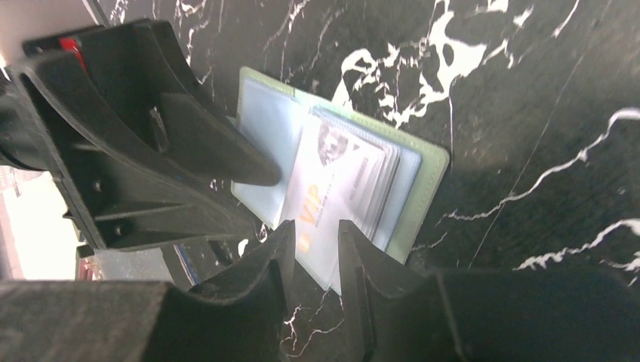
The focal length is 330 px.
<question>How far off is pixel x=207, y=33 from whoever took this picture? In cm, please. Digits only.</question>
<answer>26.8</answer>
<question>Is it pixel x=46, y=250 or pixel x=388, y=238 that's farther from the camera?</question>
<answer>pixel x=46, y=250</answer>
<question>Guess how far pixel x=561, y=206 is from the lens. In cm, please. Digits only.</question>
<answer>12.2</answer>
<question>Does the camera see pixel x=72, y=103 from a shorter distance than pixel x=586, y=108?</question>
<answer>No.</answer>
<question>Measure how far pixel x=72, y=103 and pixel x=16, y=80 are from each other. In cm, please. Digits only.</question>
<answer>2.0</answer>
